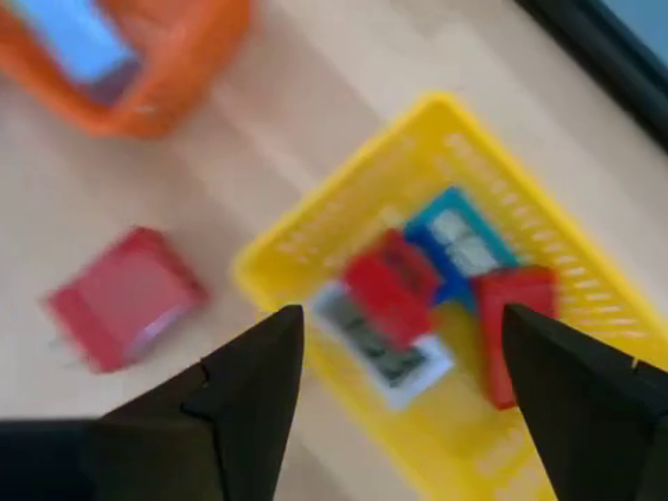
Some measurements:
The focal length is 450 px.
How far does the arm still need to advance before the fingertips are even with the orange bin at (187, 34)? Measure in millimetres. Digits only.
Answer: 109
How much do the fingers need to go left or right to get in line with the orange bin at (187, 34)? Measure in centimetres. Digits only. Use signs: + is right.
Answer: -8.4
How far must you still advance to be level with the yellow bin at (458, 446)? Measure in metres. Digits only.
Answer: 0.078
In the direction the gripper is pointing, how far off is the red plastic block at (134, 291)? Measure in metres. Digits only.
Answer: 0.091
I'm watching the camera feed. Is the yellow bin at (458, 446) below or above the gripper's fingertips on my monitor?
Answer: below
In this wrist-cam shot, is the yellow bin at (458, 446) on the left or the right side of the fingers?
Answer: right
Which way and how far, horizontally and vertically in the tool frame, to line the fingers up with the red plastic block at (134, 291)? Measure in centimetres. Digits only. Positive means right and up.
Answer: [-11.7, -3.6]
